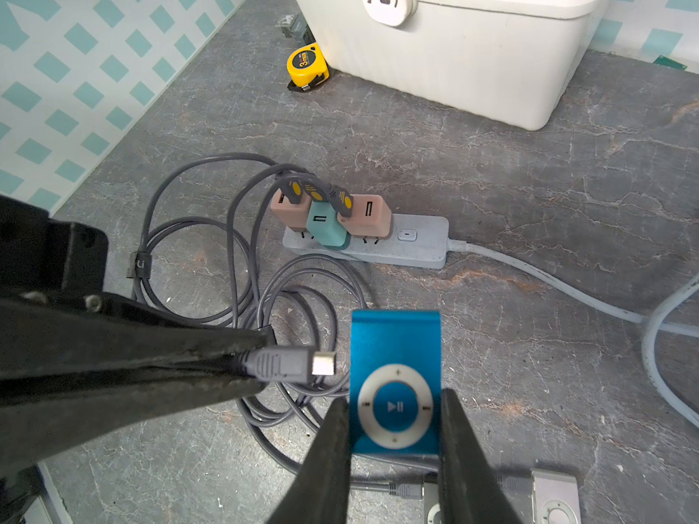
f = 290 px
Comparing how far the grey power strip @ 415,244 and the yellow tape measure are from the camera, the farther is the yellow tape measure.
The width of the yellow tape measure is 5.4 cm.
